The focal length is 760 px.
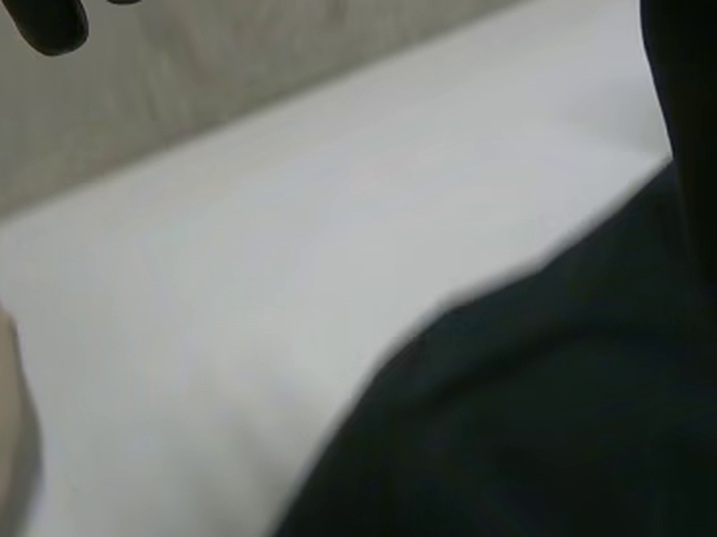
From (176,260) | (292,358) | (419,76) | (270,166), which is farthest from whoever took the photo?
(419,76)

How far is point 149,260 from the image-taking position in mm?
504

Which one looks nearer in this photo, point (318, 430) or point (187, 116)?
point (318, 430)

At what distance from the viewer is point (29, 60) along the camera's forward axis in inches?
26.25

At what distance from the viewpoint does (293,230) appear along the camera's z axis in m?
0.482

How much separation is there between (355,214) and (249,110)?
34.8cm

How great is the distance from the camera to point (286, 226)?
1.613ft

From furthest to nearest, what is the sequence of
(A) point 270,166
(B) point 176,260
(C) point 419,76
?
(C) point 419,76 > (A) point 270,166 > (B) point 176,260

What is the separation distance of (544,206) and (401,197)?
9.8 cm

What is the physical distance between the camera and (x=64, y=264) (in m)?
0.543

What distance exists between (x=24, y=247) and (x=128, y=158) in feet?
0.539

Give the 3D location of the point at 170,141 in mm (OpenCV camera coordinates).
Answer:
(-189, -128, 752)

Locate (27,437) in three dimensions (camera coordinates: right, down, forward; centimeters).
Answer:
(-15.7, 8.0, 36.1)

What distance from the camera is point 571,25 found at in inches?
28.68

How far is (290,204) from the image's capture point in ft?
1.707

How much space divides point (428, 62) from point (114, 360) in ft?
1.584

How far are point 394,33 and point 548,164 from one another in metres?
0.421

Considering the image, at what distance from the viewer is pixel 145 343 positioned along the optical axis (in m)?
0.409

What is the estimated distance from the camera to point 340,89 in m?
0.766

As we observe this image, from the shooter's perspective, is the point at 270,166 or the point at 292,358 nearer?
the point at 292,358

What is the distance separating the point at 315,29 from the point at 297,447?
57.9 cm

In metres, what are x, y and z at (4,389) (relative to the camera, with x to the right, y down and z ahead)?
(-0.140, 0.048, 0.300)
